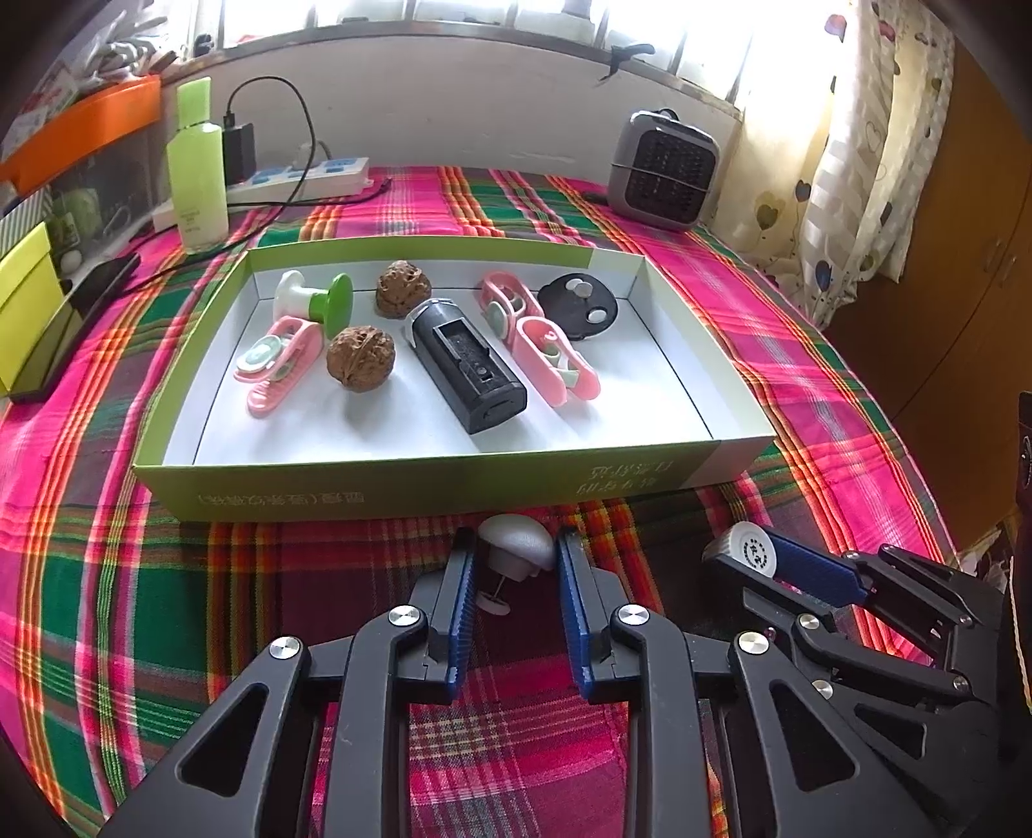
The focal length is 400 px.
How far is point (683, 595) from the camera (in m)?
0.132
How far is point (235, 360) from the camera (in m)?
0.160
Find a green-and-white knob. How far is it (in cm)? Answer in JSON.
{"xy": [318, 302], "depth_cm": 16.1}
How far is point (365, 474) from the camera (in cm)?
10.6
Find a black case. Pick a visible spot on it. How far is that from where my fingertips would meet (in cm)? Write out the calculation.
Where the fingertips would meet: pixel (515, 542), depth ≈ 13.1 cm
Black case: pixel (466, 366), depth ≈ 15.5 cm
Forward = object depth − fingertip depth = 15.5 − 13.1 = 2.4 cm
Right of the fingertips ≈ -1.9 cm
Down from the fingertips ≈ -6.3 cm
Distance = √(forward² + right² + down²) = √(2.4² + (-1.9)² + (-6.3)²) = 7.0 cm
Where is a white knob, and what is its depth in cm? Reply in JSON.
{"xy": [516, 548], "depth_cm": 11.0}
